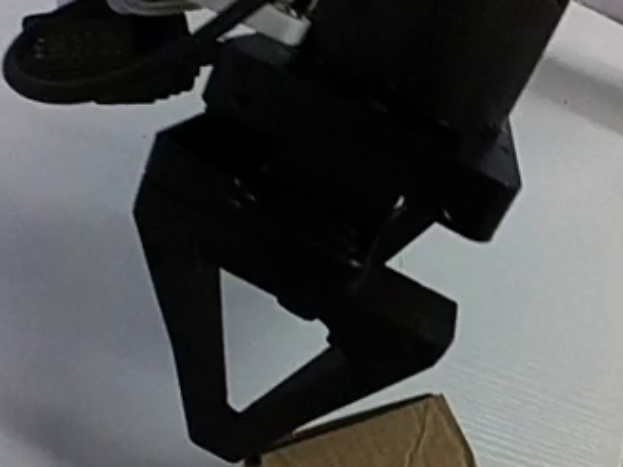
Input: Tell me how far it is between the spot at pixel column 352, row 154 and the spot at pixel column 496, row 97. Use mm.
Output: 38 mm
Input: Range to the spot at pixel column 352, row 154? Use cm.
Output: 12.1 cm
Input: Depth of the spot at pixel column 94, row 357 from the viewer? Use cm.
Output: 28.4 cm
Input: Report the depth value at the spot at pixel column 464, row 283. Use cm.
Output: 34.6 cm
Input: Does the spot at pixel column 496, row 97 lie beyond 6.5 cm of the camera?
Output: yes
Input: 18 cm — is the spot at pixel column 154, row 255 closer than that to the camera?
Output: yes
